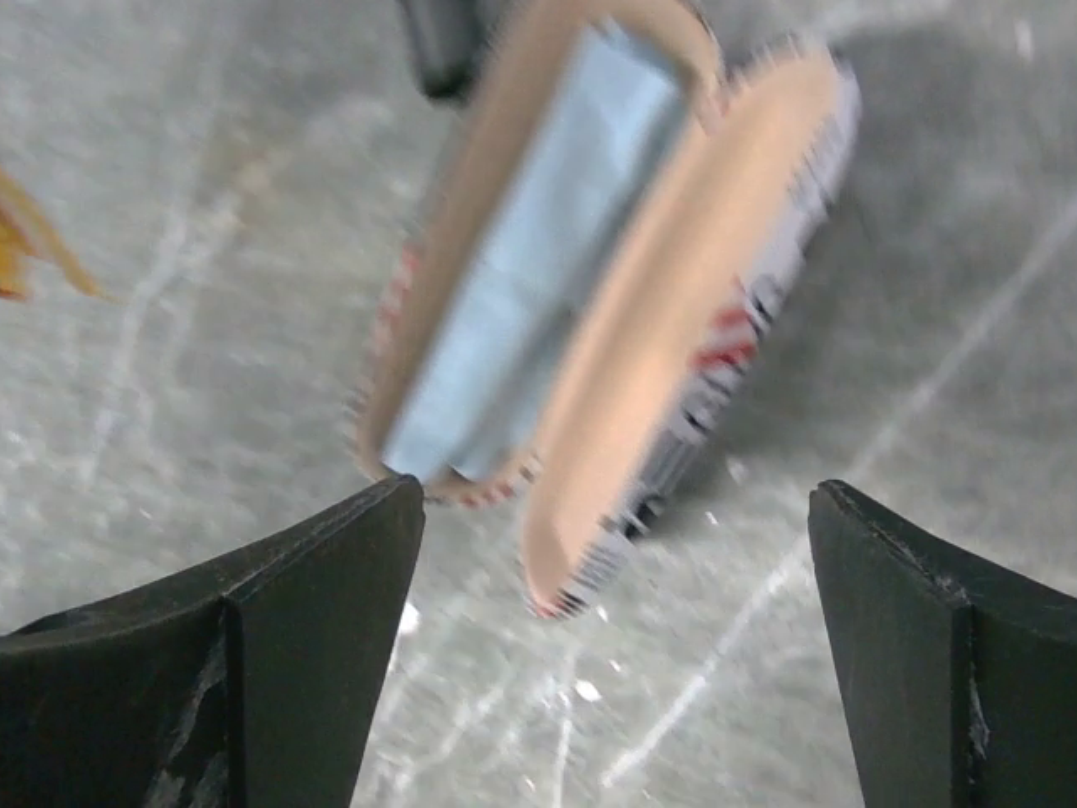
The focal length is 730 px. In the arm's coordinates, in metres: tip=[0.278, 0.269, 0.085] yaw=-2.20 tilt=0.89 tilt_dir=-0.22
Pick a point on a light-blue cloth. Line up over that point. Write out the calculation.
Light-blue cloth: at (524, 278)
Where the gripper would land: (674, 470)
Error right in the image ≈ -0.053 m
Error up in the image ≈ 0.049 m
Image right, in the arm's axes = (cos(yaw), sin(yaw)) = (cos(-2.20), sin(-2.20)) = (-0.589, -0.808)
Image up, in the arm's axes = (-sin(yaw), cos(yaw)) = (0.808, -0.589)
Move = error right * image right + error up * image up = -0.053 * (-0.589, -0.808) + 0.049 * (0.808, -0.589) = (0.071, 0.014) m
Goal = tip + move = (0.278, 0.269) + (0.071, 0.014) = (0.349, 0.283) m
Distance to move = sqrt(0.071^2 + 0.014^2) = 0.072 m
Lined up before the move (within 0.02 m)? 0.072 >= 0.02, so no
